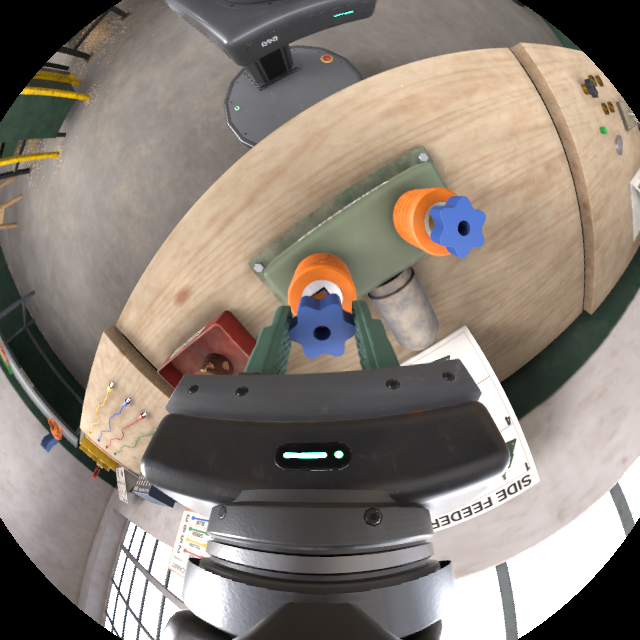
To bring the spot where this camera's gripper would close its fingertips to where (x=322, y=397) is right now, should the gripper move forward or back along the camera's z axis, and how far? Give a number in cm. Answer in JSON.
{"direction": "back", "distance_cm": 9.7}

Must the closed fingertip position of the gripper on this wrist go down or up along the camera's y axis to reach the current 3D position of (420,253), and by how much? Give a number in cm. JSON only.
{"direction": "up", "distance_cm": 6.8}

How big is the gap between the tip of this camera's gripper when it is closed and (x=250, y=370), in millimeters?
77

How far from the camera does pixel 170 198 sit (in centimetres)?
91.7

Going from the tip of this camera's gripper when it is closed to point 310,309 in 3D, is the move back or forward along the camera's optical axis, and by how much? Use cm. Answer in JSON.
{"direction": "back", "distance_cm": 3.0}

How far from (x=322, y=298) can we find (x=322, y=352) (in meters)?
0.036

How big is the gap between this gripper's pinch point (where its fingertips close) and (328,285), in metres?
0.030

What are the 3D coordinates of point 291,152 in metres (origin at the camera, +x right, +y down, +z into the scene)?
(-0.034, -0.202, 0.220)

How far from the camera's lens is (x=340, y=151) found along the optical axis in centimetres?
21.9

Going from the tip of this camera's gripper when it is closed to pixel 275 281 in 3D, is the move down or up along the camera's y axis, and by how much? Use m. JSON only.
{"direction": "up", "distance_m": 0.038}

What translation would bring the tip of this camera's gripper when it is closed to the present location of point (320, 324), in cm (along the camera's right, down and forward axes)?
(-0.1, 0.6, -2.5)

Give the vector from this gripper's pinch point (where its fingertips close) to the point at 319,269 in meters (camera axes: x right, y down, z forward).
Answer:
(-0.002, -0.036, 0.011)

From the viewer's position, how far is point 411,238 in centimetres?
16.9

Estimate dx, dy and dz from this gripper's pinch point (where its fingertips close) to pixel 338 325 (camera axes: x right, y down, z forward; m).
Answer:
(0.010, 0.007, -0.025)

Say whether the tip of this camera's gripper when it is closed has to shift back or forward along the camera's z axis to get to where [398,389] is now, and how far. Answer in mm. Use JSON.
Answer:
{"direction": "back", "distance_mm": 97}

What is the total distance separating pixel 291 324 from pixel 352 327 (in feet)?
0.129

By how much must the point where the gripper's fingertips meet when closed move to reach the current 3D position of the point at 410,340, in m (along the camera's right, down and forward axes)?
(0.114, 0.030, 0.109)

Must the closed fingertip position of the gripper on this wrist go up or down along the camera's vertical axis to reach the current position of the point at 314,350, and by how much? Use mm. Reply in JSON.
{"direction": "down", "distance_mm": 24}

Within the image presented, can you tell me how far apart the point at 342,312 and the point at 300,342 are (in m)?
0.034

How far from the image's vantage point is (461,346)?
12.60 inches
